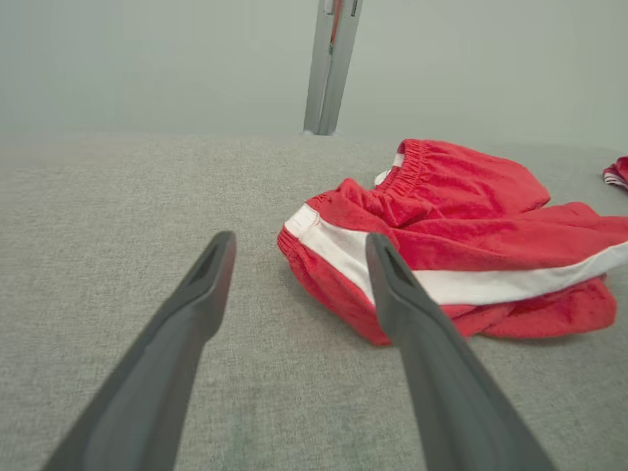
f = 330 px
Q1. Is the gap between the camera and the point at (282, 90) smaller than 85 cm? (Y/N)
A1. Y.

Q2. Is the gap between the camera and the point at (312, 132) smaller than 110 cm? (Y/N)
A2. Y.

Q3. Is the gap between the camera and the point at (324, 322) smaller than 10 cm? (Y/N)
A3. N.

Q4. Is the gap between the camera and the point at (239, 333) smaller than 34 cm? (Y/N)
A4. Y.

